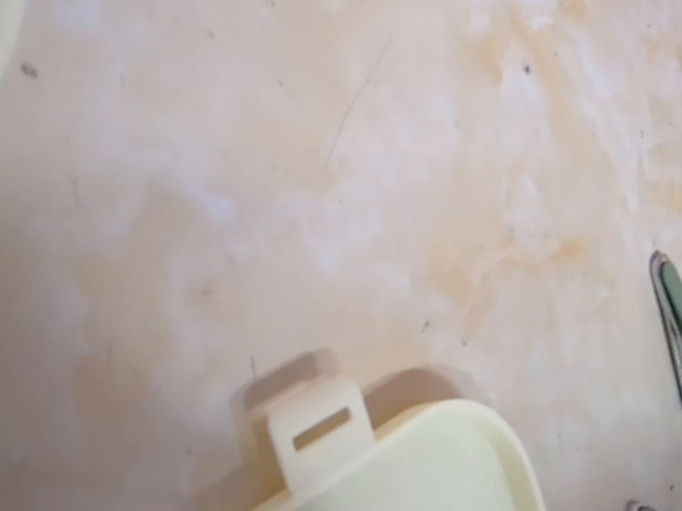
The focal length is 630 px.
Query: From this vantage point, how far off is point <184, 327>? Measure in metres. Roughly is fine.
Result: That's 0.10 m.
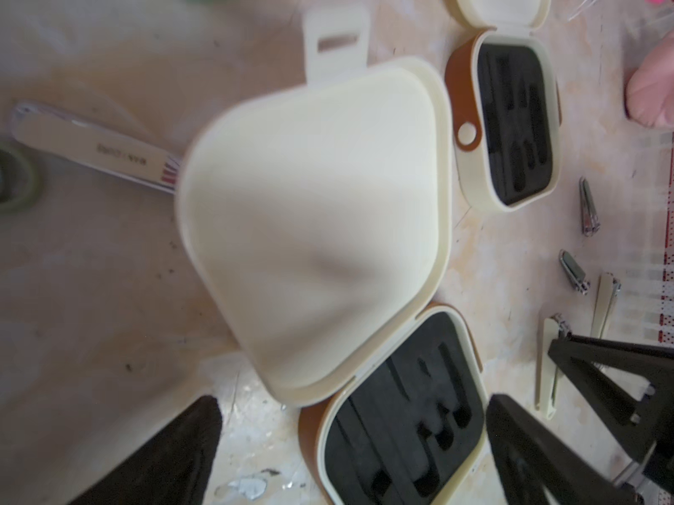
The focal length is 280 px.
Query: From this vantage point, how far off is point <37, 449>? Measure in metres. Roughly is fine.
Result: That's 0.09 m.
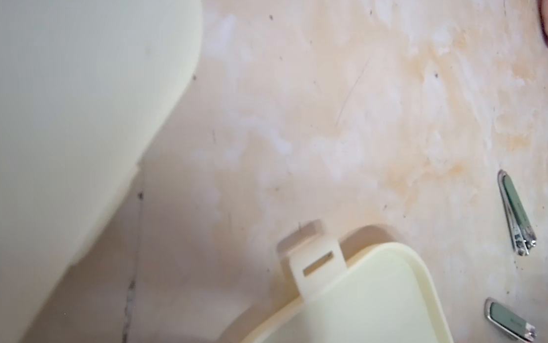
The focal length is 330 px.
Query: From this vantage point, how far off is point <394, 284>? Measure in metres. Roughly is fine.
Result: That's 0.13 m.
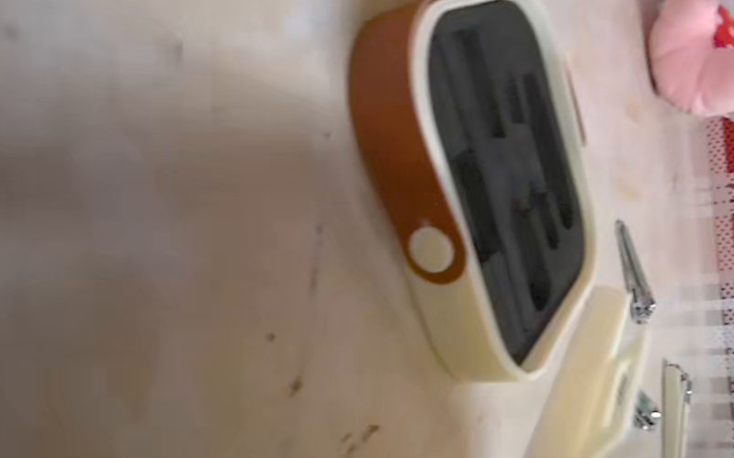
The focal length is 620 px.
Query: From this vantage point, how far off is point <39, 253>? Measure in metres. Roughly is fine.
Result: That's 0.10 m.
